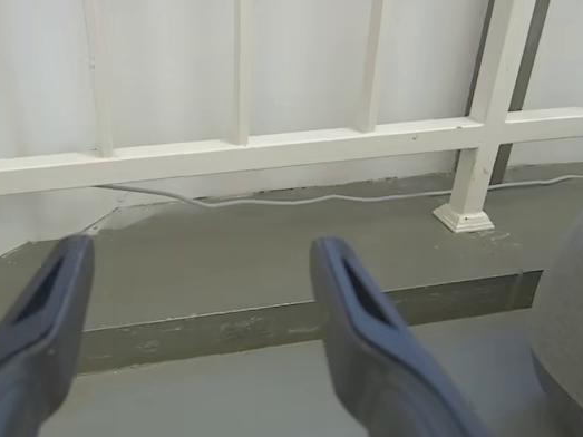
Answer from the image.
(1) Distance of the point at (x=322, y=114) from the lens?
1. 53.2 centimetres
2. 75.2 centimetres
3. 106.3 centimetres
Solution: 3.
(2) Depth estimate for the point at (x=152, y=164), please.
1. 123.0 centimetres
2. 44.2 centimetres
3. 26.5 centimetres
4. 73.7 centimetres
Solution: 4.
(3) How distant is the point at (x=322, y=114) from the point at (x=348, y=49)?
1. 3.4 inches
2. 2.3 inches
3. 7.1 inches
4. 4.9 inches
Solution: 4.
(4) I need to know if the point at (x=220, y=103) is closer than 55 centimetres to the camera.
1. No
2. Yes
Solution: 1.
